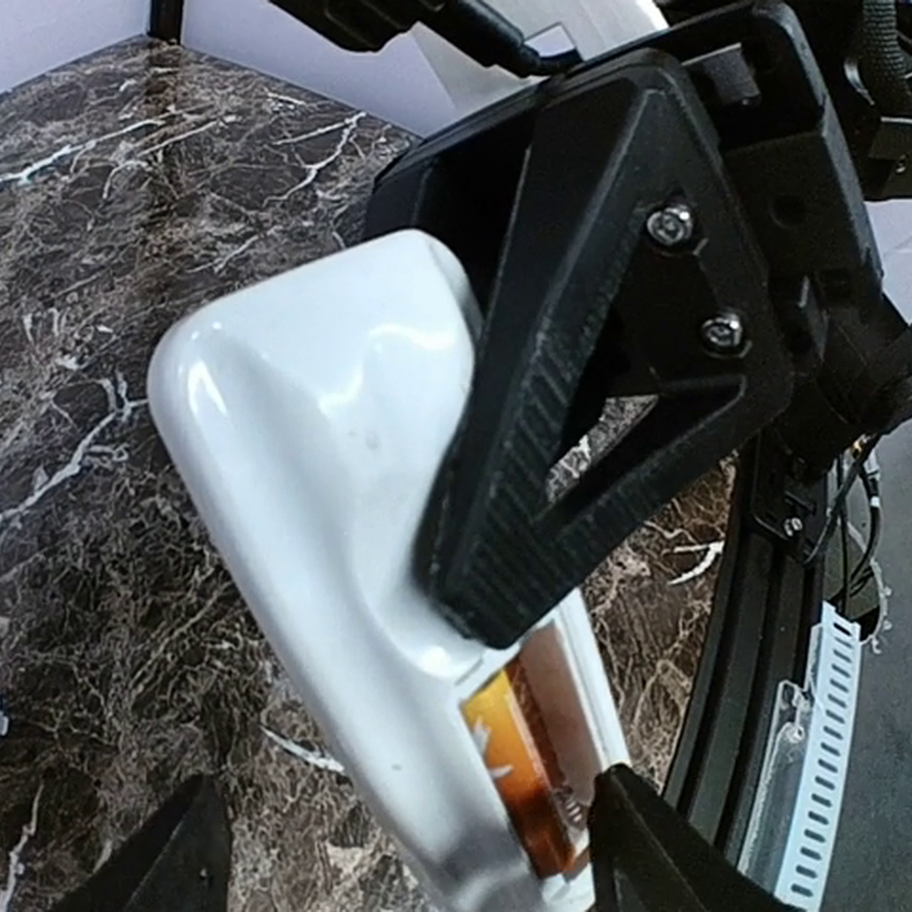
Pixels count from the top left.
Query: from the fingertips, is the orange battery @ [502, 717] under 0.38 inches away
Result: No.
